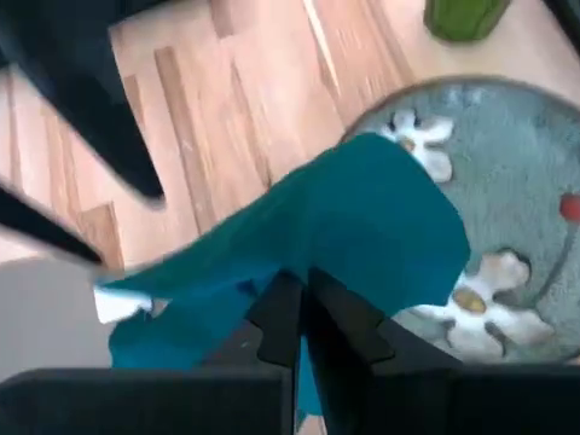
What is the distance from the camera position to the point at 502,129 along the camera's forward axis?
30.1 cm

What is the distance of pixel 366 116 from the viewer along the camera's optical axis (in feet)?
1.008

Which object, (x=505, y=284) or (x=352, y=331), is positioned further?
(x=505, y=284)

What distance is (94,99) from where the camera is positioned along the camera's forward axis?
0.116 meters

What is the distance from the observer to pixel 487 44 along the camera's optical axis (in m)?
0.336

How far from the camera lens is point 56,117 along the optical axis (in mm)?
378

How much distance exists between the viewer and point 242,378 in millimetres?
33

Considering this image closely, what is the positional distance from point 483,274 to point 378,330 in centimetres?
24.2

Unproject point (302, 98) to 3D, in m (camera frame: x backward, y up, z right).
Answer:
(-0.346, 0.105, 0.011)

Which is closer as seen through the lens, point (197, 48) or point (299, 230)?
point (299, 230)

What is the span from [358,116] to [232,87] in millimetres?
119

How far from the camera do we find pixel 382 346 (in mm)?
64

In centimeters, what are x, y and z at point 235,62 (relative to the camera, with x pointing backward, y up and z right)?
(-36.6, 14.7, -5.2)

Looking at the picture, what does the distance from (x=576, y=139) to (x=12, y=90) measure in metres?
0.515

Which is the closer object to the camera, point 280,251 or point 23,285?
point 280,251

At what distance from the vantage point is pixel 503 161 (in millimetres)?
297

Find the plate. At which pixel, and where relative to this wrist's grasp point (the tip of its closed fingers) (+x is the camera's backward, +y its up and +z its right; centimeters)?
(511, 230), offset (-17.4, 1.0, 15.2)
